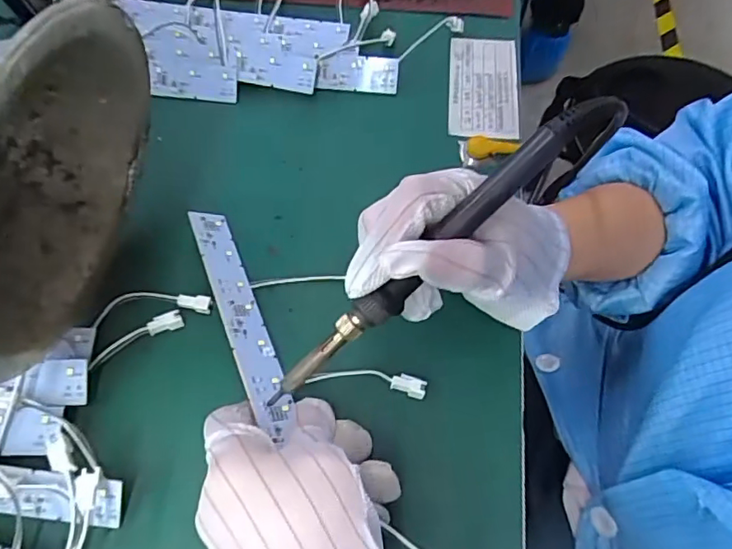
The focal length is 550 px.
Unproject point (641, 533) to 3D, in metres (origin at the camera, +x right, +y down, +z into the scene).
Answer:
(0.154, 0.145, 0.304)

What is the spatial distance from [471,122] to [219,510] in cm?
30.3

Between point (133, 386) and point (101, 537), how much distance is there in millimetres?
75

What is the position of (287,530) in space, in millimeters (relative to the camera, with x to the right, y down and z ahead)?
(-30, 96, 205)

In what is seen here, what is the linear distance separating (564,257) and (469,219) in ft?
0.27

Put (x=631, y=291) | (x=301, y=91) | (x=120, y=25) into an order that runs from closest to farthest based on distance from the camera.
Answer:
(x=120, y=25) < (x=631, y=291) < (x=301, y=91)

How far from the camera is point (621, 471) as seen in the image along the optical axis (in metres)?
0.34

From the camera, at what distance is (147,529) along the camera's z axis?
0.902 feet

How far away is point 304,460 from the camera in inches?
8.93

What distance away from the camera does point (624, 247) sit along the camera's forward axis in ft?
1.12

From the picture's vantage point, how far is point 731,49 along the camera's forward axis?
5.076ft

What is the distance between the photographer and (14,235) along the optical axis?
30.0 centimetres

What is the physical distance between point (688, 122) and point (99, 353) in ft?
1.32

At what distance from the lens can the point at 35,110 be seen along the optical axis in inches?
11.33

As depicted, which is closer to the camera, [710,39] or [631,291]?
[631,291]

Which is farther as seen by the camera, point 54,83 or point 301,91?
point 301,91

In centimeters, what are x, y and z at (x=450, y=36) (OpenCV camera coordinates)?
(6.6, -18.7, 42.9)

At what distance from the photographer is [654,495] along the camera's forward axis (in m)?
0.29

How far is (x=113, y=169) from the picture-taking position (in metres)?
0.33

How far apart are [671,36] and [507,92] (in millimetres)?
1428

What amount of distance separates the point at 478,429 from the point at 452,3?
34.9cm

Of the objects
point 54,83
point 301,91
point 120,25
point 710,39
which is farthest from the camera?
point 710,39

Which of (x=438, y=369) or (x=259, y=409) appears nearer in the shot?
(x=259, y=409)
